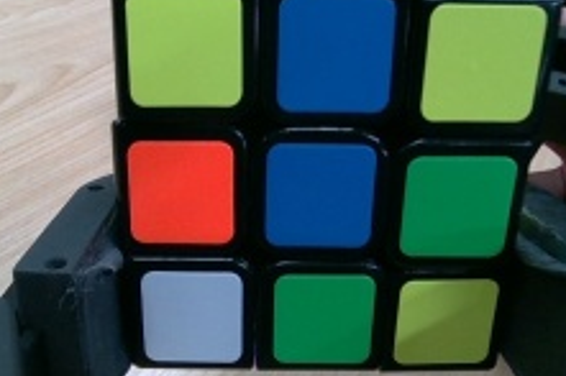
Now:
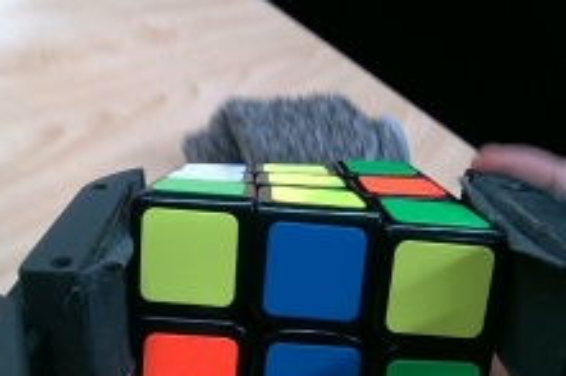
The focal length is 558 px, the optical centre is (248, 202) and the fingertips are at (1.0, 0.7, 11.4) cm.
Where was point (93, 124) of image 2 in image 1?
[48, 77]
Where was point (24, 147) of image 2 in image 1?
out of view
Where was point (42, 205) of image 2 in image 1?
out of view
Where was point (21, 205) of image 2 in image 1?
out of view
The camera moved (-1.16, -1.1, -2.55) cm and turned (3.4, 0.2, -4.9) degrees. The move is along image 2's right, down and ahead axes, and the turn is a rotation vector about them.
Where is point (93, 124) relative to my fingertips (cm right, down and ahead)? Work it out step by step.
Same point in image 1: (48, 77)
Lens distortion: small
Without the rotation = (48, 77) rotated by (-3.4, -0.2, 4.9) degrees = (58, 95)
Parallax in x = 58 - 93 = -35 px
Pixels from centre = 58 - 248 = -190 px
Depth = (focal length × move right - pixels from centre × move ahead) / parallax = (558 × (-1.16) - (-190) × (-2.55)) / (-35) = (-647.28 - 484.5) / (-35) = -1131.78 / (-35) = 32.3 cm
Right of the camera = (x - centre x) × depth / focal length = (93 - 248) × 32.3 / 558 = -9.0 cm
Down from the camera = (y - centre y) × depth / focal length = (124 - 202) × 32.3 / 558 = -4.5 cm
From the fingertips = (right, down, depth) - fingertips = (-9.0, -4.5, 32.3) - (1.0, 0.7, 11.4) = (-10.0, -5.2, 20.9) cm
If I closed now, would that point be between the fingertips? no
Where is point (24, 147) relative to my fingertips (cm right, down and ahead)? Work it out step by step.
Same point in image 1: out of view, so can't triangulate
Depth by eye ≈ 28.0 cm
Right of the camera = (x - centre x) × depth / focal length = (24 - 248) × 28.0 / 558 = -11.2 cm
Down from the camera = (y - centre y) × depth / focal length = (147 - 202) × 28.0 / 558 = -2.8 cm
From the fingertips = (right, down, depth) - fingertips = (-11.2, -2.8, 28.0) - (1.0, 0.7, 11.4) = (-12.2, -3.5, 16.6) cm
If I closed now, would that point be between the fingertips? no
